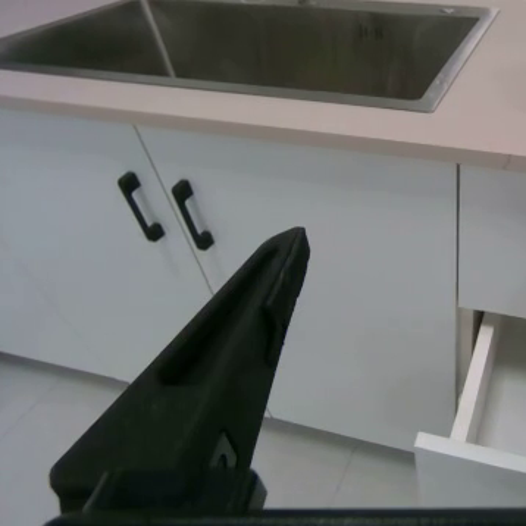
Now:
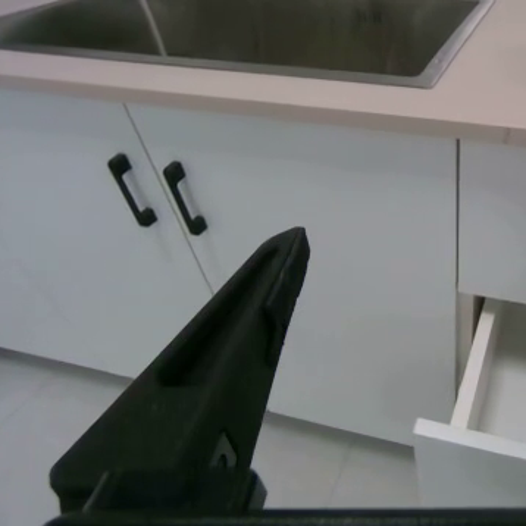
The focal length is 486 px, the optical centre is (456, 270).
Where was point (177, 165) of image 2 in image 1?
[185, 183]
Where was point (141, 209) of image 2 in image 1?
[149, 224]
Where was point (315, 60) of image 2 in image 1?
[317, 74]
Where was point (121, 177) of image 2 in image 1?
[130, 194]
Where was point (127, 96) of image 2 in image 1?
[137, 119]
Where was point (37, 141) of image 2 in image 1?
[48, 159]
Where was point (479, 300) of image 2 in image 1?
[479, 314]
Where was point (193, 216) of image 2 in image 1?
[200, 232]
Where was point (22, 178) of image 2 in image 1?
[33, 194]
